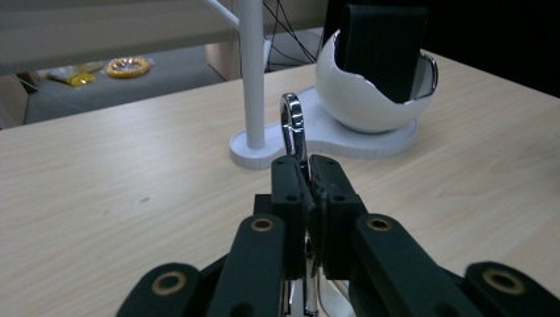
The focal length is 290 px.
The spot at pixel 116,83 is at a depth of 1855 millimetres.
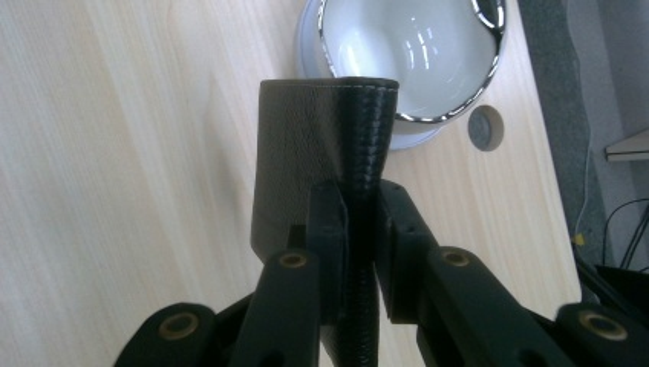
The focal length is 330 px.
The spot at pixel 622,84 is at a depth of 1440 millimetres.
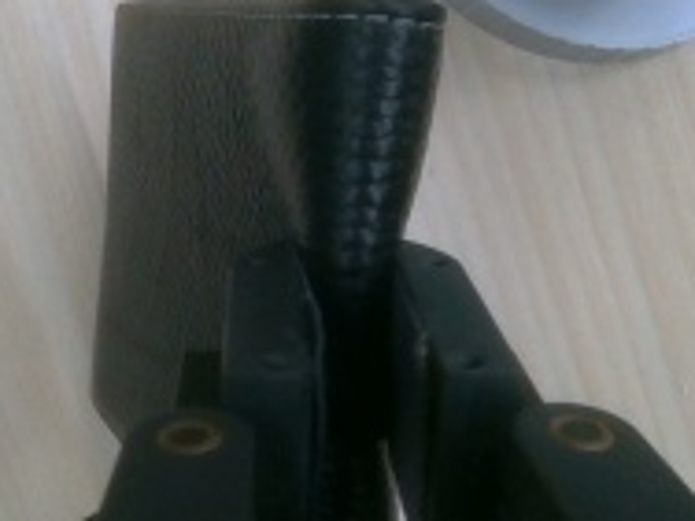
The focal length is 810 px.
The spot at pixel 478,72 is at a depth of 261 millimetres.
